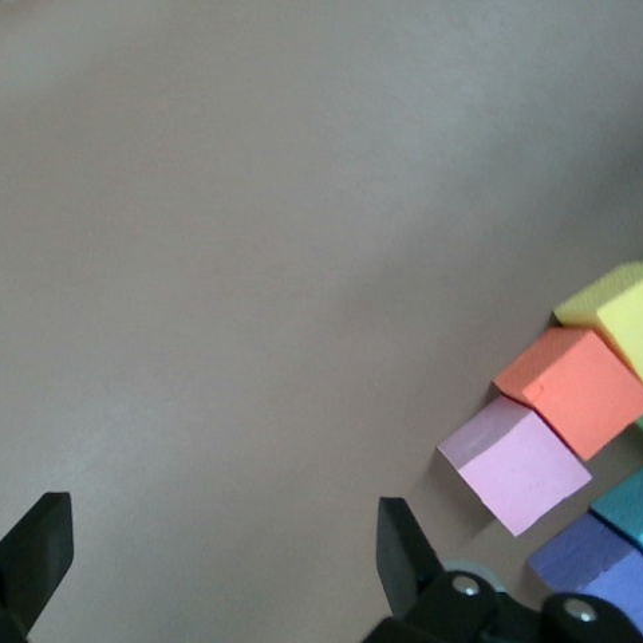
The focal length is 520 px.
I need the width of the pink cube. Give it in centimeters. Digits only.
6.5

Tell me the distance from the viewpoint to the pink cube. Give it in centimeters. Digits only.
33.9

